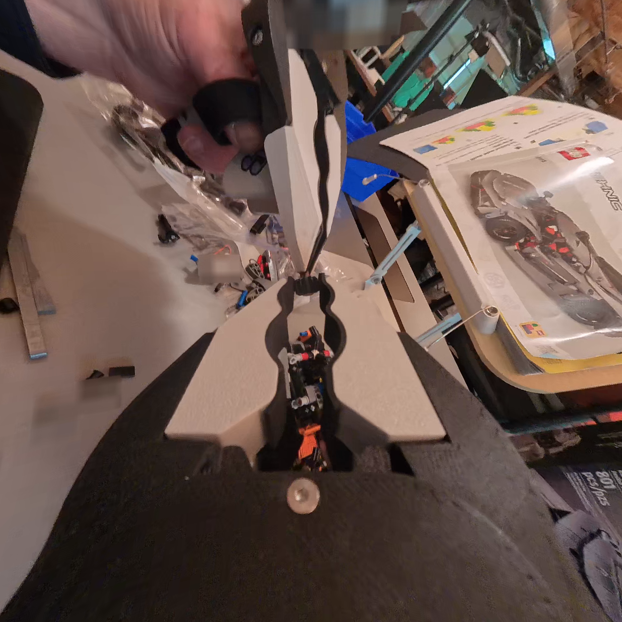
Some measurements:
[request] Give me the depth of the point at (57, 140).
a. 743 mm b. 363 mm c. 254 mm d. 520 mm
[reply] c
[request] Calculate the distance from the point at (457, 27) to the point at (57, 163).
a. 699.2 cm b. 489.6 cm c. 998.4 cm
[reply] a
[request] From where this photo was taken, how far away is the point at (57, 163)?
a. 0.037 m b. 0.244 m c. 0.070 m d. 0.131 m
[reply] b
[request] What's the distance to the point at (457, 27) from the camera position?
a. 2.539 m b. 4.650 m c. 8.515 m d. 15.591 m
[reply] b
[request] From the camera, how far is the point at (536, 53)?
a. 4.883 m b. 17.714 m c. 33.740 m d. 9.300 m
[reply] a
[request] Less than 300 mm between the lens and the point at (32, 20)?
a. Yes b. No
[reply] a
